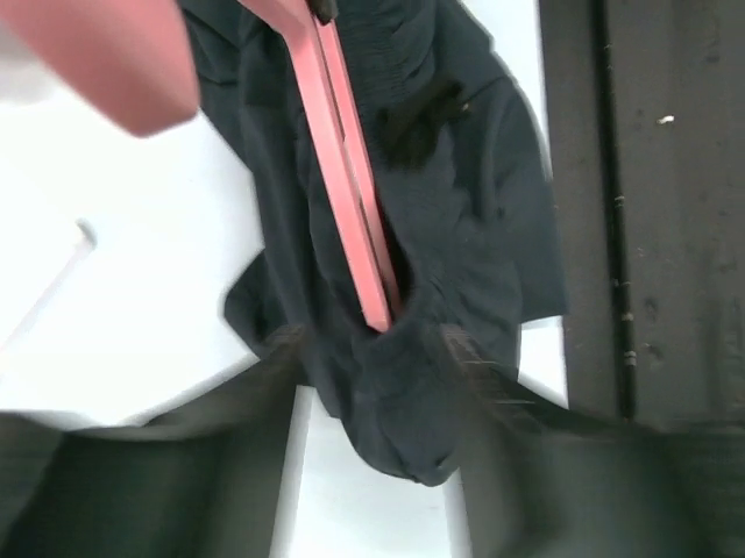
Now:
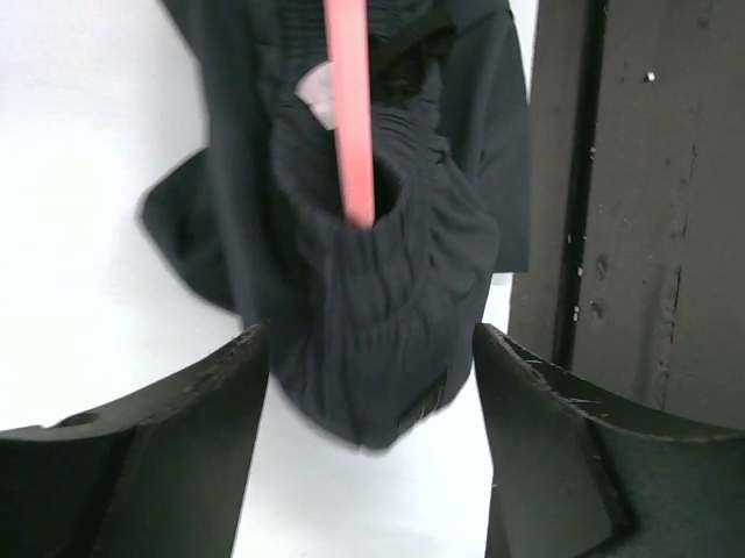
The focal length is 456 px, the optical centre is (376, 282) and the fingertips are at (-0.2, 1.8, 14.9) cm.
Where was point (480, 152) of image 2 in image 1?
[496, 211]
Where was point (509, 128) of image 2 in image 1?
[526, 185]
